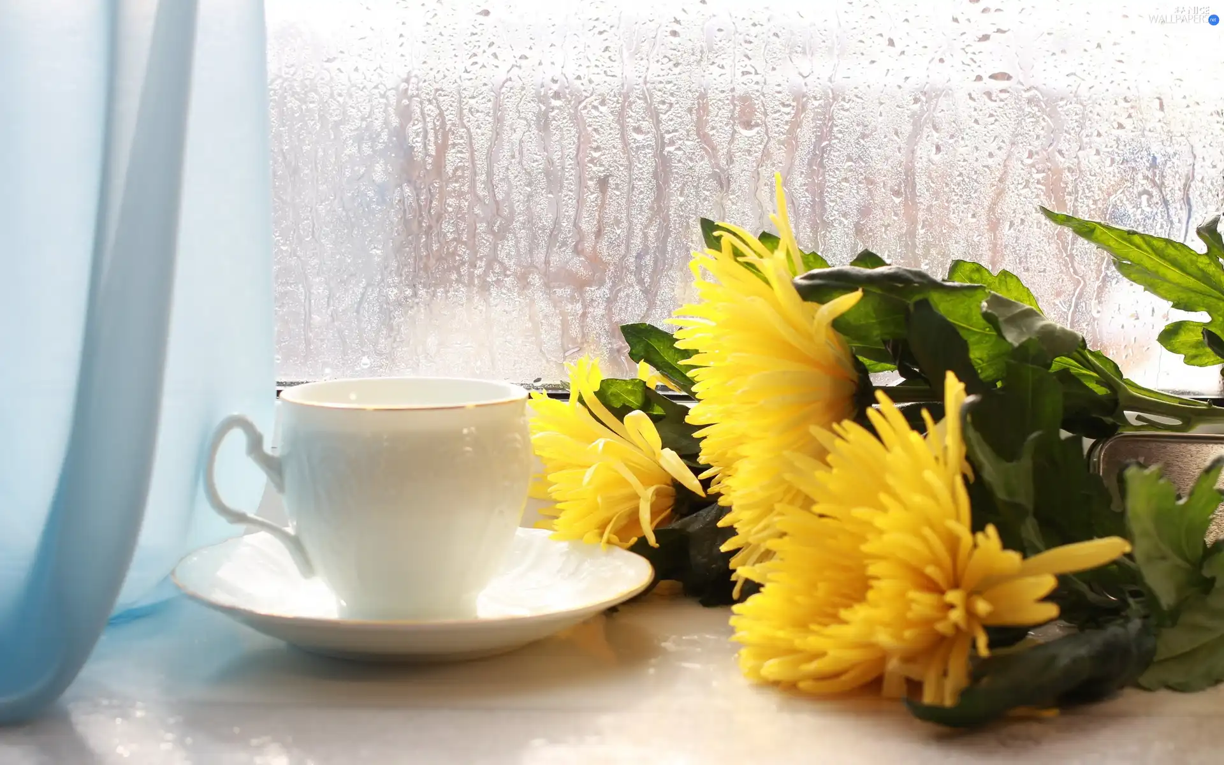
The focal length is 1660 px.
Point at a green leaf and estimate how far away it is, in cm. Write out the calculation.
Position in the image: (1050, 676)
Edge pixels: (916, 715), (1153, 642)
Apparent size = sqrt((1153 - 916)^2 + (715 - 642)^2) = 248 px
Actual size: about 6.8 cm
Distance = focal length * actual size / apparent size = 1660 * 6.8 / 248 = 45.5 cm
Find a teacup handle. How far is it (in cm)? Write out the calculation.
Position in the image: (273, 479)
Edge pixels: (220, 421), (304, 575)
Apparent size = sqrt((304 - 220)^2 + (575 - 421)^2) = 175 px
Actual size: about 5.6 cm
Distance = focal length * actual size / apparent size = 1660 * 5.6 / 175 = 53.1 cm
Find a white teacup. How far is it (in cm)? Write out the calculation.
Position in the image: (394, 488)
Edge pixels: (208, 473), (524, 500)
Apparent size = sqrt((524 - 208)^2 + (500 - 473)^2) = 317 px
Actual size: about 9.8 cm
Distance = focal length * actual size / apparent size = 1660 * 9.8 / 317 = 51.3 cm
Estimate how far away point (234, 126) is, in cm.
58.9
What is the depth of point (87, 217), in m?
0.498
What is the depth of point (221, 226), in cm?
57.8
